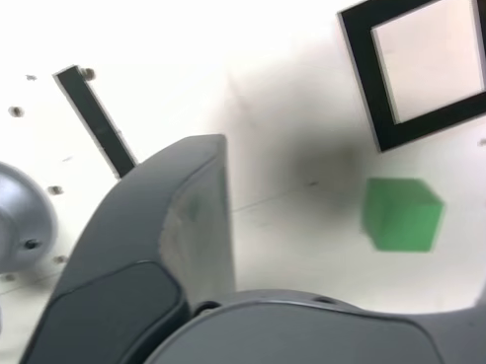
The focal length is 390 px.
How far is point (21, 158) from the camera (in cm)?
29.4
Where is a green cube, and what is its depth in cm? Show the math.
Pixel: (403, 211)
Edge pixels: (363, 215), (442, 215)
Apparent span = 442 - 363 = 79 px
True span ≈ 5.8 cm
Distance = focal length · true span / apparent span = 390 · 5.8 / 79 = 28.6 cm
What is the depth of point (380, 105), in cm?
27.0
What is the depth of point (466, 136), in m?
0.279
